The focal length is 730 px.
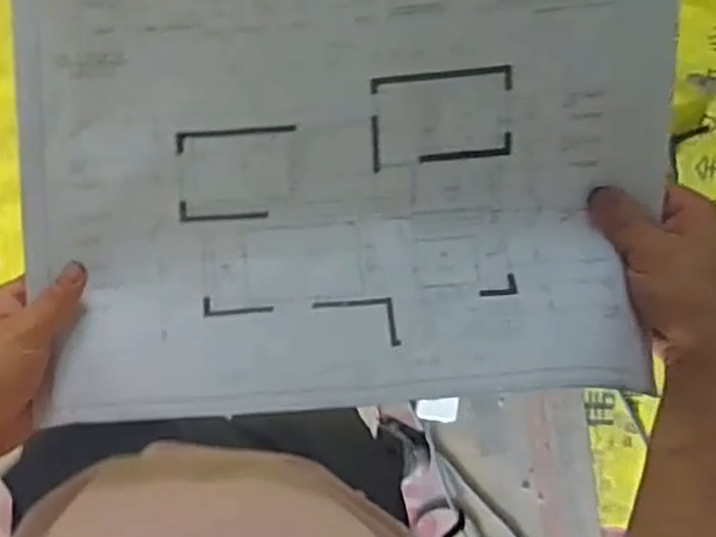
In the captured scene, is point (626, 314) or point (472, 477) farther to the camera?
point (472, 477)

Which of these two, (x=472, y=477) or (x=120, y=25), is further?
(x=472, y=477)

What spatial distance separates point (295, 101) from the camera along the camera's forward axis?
1.613ft

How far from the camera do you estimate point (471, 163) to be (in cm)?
50.9

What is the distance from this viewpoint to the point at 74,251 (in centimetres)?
46.5

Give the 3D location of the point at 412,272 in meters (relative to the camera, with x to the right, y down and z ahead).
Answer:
(0.033, 0.003, 0.495)

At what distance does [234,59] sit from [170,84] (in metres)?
0.045

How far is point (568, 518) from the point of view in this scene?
1471mm

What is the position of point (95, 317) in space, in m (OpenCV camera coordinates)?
(-0.170, 0.031, 0.456)

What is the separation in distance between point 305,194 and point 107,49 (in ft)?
0.527

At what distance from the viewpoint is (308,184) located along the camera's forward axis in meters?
0.501

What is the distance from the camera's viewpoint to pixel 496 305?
1.589ft

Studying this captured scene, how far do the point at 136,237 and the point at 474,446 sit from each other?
1.091 metres

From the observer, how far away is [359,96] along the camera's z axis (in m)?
0.497

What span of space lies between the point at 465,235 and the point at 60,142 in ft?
0.902

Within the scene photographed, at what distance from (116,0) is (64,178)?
0.119 meters

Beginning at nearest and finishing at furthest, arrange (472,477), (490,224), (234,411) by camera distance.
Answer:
(234,411) → (490,224) → (472,477)

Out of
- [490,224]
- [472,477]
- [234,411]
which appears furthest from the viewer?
[472,477]

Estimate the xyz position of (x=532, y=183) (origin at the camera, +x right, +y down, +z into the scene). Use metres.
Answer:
(0.111, -0.054, 0.509)

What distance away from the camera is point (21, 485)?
601 millimetres

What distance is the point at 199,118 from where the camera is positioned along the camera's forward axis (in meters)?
0.488

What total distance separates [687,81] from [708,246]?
1.051m
